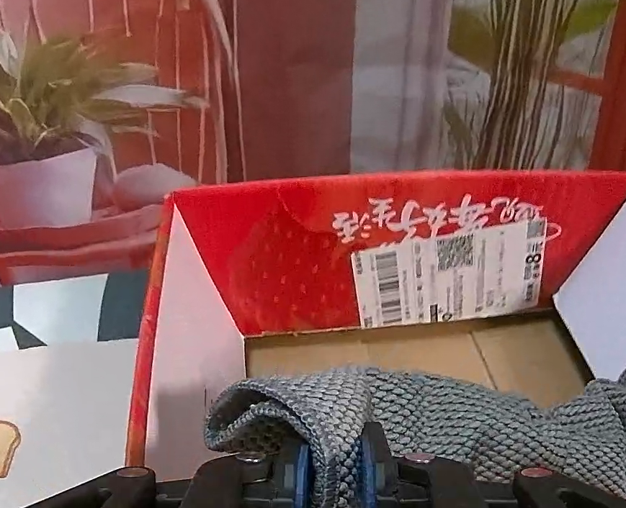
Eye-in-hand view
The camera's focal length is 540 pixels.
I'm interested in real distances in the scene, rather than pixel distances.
the spot at (38, 301)–the spot at (611, 222) distance: 444 mm
distant one of the spot at (289, 235), the spot at (38, 301): the spot at (38, 301)
the spot at (184, 35) depth: 431 mm
the spot at (204, 164) camera range: 512 mm
